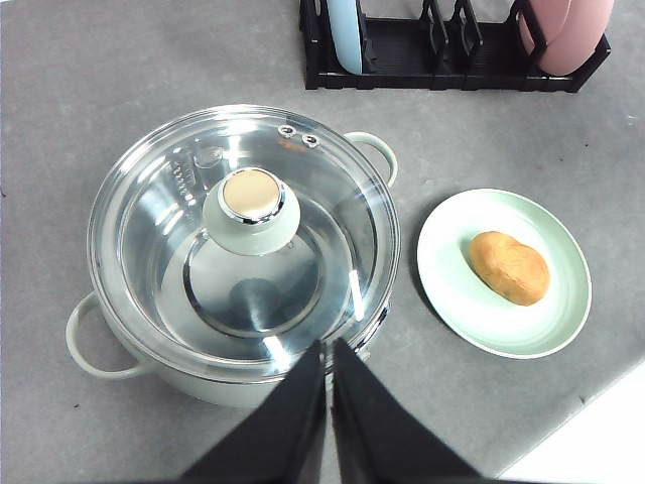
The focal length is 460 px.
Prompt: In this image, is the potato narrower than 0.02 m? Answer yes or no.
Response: No

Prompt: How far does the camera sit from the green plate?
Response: Looks like 0.518 m.

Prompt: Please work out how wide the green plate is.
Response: That'd be about 0.206 m.

